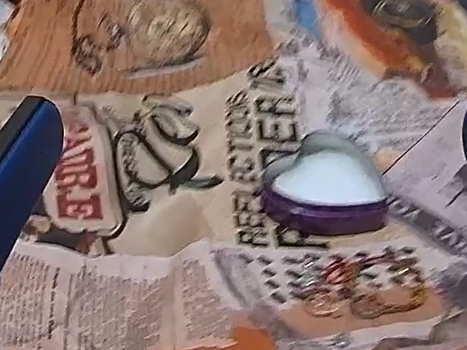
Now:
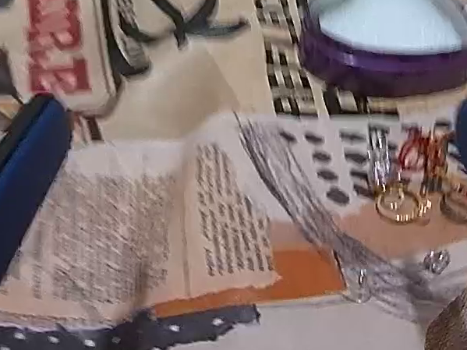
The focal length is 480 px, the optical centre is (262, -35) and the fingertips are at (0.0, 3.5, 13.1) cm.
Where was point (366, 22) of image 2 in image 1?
[310, 182]
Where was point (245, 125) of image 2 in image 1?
[217, 249]
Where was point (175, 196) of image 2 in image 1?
[166, 291]
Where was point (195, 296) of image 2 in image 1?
out of view
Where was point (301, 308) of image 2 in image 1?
out of view
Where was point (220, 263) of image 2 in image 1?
[195, 332]
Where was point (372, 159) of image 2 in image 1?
[305, 275]
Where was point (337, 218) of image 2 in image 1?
[276, 311]
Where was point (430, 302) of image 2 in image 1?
out of view
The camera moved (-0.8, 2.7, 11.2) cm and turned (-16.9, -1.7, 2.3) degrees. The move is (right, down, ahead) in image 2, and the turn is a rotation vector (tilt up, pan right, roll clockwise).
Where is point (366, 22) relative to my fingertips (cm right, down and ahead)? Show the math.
Match in image 1: (310, 182)
Lens distortion: large, but it mostly cancels out here
Without the rotation = (310, 182) rotated by (16.9, 1.7, -2.3) degrees = (325, 26)
Disparity in x = 325 - 366 = -41 px
Pixels from centre = 325 - 262 = 63 px
Depth = (focal length * move right - pixels from centre * move ahead) / disparity = (480 * (-0.8) - 63 * 11.2) / (-41) = (-384 - 705.6) / (-41) = -1089.6 / (-41) = 26.6 cm
Right of the camera ≈ 5.9 cm
Down from the camera ≈ 3.3 cm
From the fingertips = (right, down, depth) - fingertips = (5.9, 3.3, 26.6) - (0.0, 3.5, 13.1) = (5.9, -0.2, 13.5) cm
Between the fingers? no
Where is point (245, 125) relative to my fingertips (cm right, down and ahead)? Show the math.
Match in image 1: (217, 249)
Lens distortion: too large to triangulate
Depth ≈ 22.2 cm
Right of the camera ≈ -0.8 cm
Down from the camera ≈ 7.7 cm
From the fingertips = (right, down, depth) - fingertips = (-0.8, 7.7, 22.2) - (0.0, 3.5, 13.1) = (-0.8, 4.2, 9.1) cm
Between the fingers? no
